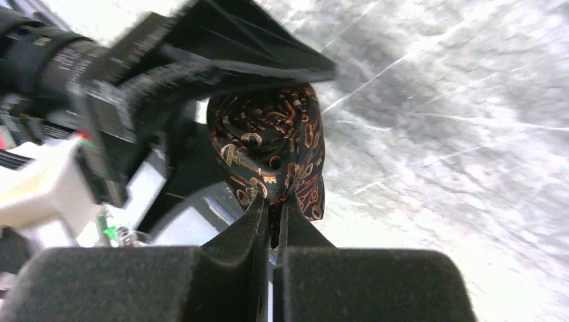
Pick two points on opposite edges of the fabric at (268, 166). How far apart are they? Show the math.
Physical span ≈ 4.5 cm
Opposite edges: (228, 175), (324, 155)
Apparent span = √((324 - 228)² + (175 - 155)²) = 98 px
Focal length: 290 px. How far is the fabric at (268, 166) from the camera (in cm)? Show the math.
Depth = focal length × physical span / apparent span = 290 × 4.5 / 98 = 13.3 cm
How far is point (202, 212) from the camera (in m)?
0.462
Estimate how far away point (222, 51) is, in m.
0.139
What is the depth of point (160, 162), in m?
0.197
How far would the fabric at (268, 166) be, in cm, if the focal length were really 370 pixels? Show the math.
Depth = focal length × physical span / apparent span = 370 × 4.5 / 98 = 17.0 cm
